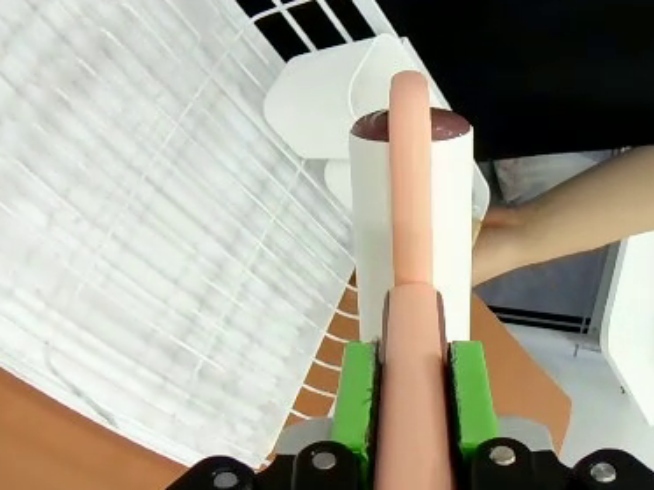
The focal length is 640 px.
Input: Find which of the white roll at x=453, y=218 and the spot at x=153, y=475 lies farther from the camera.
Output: The spot at x=153, y=475
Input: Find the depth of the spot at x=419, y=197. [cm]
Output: 15 cm
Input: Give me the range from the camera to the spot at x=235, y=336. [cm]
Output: 52 cm
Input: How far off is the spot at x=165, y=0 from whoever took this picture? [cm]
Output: 44 cm
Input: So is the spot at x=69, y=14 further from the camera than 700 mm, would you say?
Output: Nope
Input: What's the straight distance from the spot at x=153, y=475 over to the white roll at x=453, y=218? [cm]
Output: 38 cm
